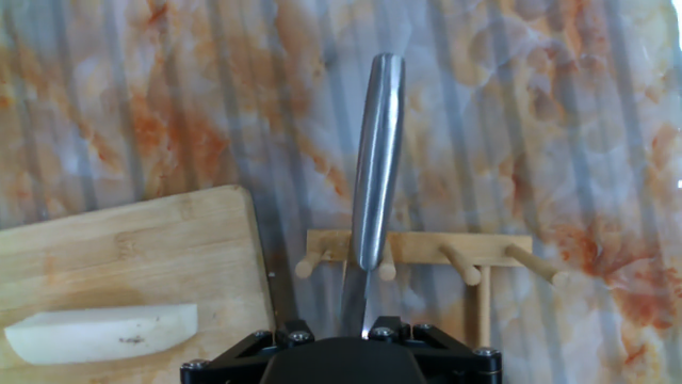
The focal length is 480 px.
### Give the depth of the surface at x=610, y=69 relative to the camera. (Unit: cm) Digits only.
34.0

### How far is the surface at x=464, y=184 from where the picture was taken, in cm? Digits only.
34.9

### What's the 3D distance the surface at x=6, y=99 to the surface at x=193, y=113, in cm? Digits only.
14.9

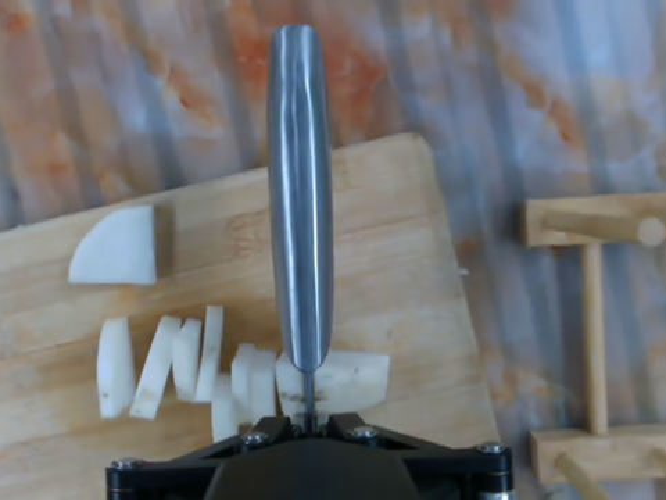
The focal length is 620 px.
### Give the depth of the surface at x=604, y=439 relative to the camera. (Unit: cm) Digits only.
29.9

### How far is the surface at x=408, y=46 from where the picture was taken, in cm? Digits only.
30.1

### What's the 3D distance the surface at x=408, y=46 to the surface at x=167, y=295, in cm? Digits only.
16.4

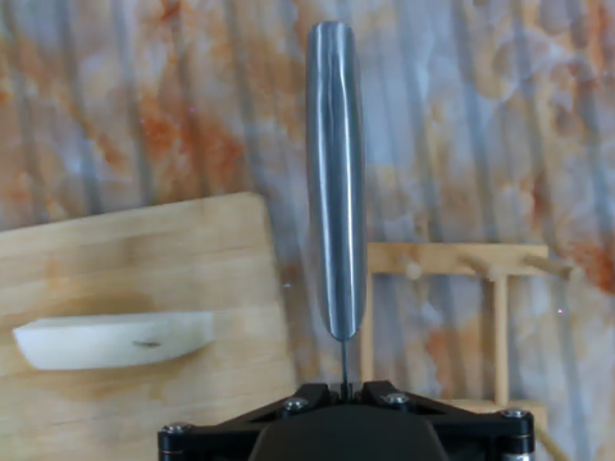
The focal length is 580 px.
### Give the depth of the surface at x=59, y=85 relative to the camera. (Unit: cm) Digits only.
34.1

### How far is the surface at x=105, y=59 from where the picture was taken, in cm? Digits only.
33.8

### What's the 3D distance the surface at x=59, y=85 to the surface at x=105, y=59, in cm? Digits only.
3.0

